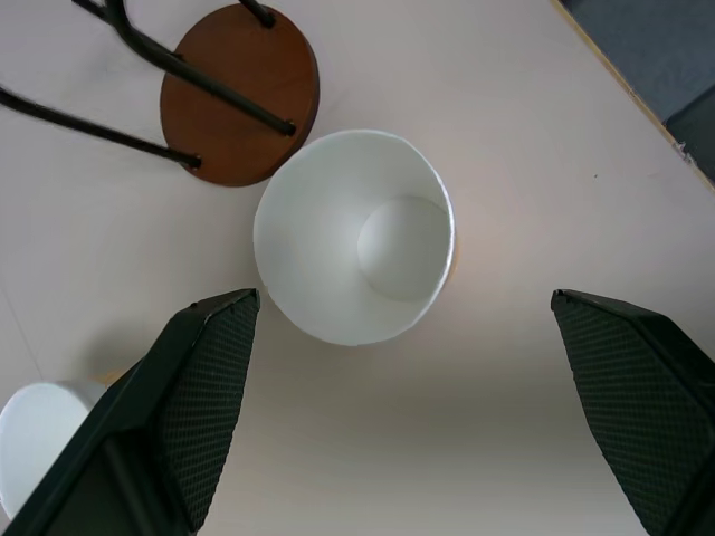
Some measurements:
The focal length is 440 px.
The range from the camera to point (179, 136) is 27 centimeters.
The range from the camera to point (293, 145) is 25 centimeters.
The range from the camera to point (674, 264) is 20 centimeters.
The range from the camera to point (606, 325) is 8 centimeters.
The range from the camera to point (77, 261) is 32 centimeters.
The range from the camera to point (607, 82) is 21 centimeters.
